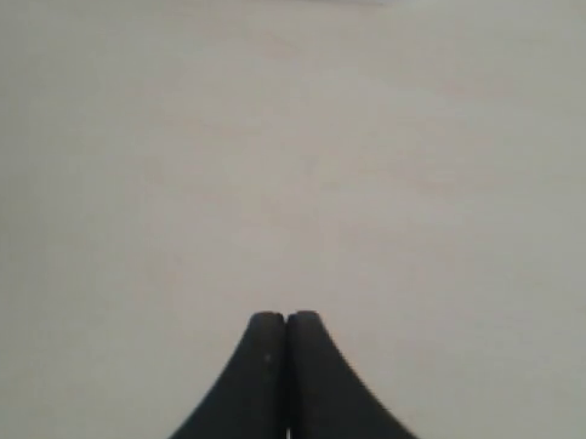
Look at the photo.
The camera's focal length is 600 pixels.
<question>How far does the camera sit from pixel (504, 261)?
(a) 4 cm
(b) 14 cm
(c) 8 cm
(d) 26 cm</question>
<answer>(d)</answer>
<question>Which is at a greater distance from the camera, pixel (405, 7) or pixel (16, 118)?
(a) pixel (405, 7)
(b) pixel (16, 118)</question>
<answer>(b)</answer>
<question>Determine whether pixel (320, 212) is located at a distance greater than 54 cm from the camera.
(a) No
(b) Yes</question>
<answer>(a)</answer>
